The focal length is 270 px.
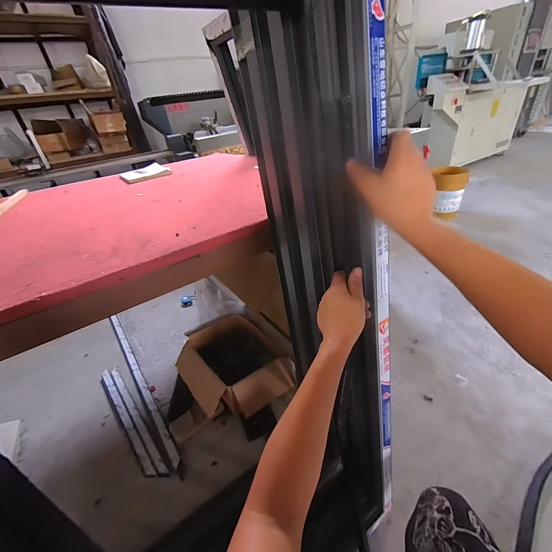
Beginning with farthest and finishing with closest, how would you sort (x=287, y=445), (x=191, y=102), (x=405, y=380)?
(x=191, y=102) → (x=405, y=380) → (x=287, y=445)

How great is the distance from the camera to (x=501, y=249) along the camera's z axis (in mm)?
1948

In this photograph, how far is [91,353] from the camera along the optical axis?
1.542 meters

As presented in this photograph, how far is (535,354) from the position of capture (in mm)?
253

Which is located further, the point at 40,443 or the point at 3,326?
the point at 40,443

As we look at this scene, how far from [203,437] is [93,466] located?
1.211 ft

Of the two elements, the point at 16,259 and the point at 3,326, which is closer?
the point at 3,326

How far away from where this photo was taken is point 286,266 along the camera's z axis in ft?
2.037

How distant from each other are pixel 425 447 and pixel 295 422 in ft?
2.733

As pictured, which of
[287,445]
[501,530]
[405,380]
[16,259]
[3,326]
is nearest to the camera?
[287,445]

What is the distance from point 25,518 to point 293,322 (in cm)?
54.4

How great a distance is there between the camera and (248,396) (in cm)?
95.0

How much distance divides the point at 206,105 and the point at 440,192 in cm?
213.9

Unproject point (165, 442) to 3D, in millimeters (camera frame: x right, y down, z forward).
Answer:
(-401, 607, 986)

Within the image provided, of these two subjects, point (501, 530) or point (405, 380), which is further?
point (405, 380)

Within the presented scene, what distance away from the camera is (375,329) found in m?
0.464

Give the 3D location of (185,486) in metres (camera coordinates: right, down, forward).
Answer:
(-0.282, 0.661, 0.849)

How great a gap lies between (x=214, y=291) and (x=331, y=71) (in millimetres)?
1079

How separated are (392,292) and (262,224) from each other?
1155 millimetres

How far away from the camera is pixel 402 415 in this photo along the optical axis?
39.86 inches

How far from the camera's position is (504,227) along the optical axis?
2136 mm

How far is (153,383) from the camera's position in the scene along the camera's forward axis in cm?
122.6

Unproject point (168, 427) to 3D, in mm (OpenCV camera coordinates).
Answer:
(-410, 576, 1031)
